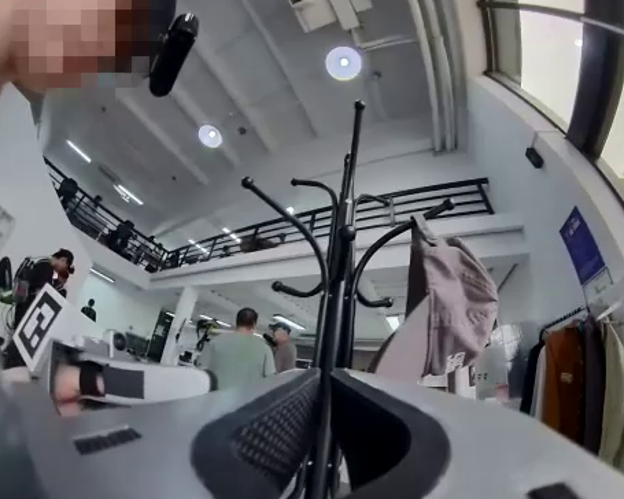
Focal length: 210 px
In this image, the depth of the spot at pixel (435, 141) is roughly 3.02 meters.
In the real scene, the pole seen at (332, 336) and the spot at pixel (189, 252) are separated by 6.13 meters, point to point.
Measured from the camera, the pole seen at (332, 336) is 0.28 meters away.
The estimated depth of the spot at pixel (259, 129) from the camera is 4.56 meters.
